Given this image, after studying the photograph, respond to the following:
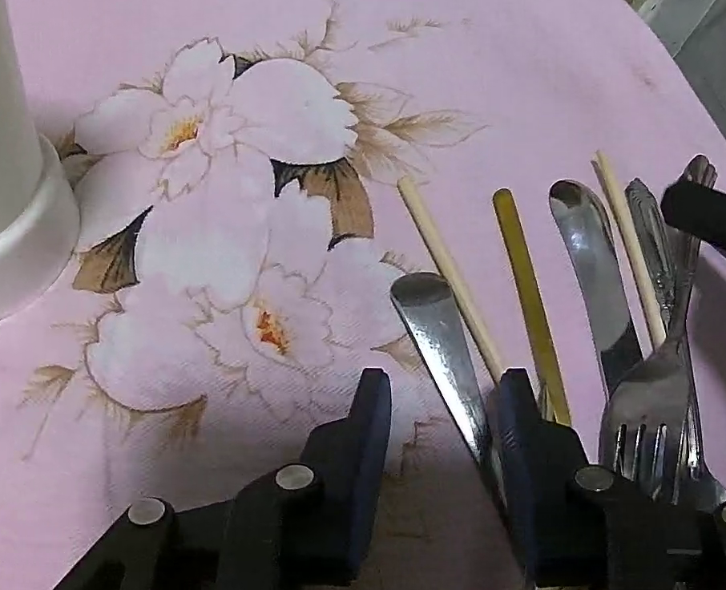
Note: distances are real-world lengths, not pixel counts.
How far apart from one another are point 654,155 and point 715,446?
0.131 meters

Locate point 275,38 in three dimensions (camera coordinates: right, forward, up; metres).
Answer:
(-0.038, 0.175, 0.100)

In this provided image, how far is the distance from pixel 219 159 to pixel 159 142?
23 millimetres

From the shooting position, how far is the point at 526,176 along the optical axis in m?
0.165

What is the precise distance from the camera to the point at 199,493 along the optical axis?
99mm

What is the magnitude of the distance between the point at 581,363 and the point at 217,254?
0.354ft

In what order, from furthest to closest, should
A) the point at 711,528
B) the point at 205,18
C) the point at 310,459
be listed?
the point at 205,18 → the point at 310,459 → the point at 711,528

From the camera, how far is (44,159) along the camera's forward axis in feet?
0.355

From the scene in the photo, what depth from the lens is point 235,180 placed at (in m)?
0.141

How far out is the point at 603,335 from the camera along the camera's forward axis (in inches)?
5.48

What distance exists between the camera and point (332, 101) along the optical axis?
6.48 inches

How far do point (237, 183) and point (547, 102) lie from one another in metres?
0.135

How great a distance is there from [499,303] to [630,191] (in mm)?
84

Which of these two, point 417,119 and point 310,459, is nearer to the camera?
point 310,459

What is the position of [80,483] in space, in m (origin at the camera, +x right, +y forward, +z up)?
(-0.066, 0.093, -0.043)

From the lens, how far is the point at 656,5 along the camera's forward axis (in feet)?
2.005

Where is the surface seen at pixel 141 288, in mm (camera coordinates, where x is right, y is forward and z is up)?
(-58, 119, 1)

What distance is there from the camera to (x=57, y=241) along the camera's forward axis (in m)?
0.116

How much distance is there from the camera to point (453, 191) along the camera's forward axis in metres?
0.156

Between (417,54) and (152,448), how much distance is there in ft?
0.570

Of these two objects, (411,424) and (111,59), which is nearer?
(411,424)

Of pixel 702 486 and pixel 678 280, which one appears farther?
pixel 678 280

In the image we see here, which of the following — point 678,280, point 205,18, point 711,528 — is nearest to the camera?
point 711,528
